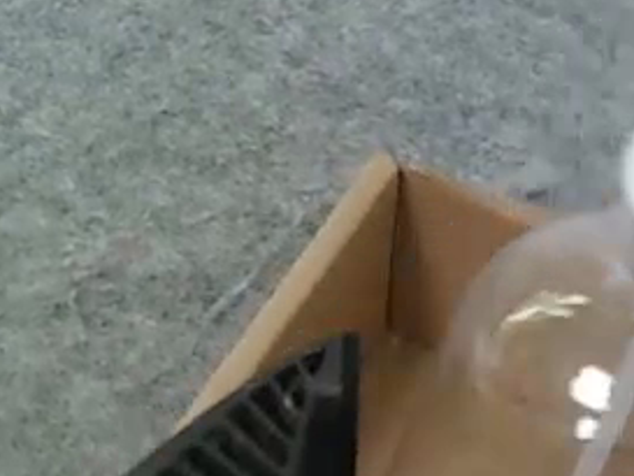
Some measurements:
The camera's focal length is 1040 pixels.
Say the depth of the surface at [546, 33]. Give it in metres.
0.265 metres.

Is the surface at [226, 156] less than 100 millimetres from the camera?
No.

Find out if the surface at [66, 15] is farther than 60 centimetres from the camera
No.

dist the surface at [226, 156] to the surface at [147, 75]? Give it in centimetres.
3.1 centimetres.

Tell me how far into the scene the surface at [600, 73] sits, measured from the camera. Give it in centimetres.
25.7 centimetres.

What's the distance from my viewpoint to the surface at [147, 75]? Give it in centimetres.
25.3 centimetres.

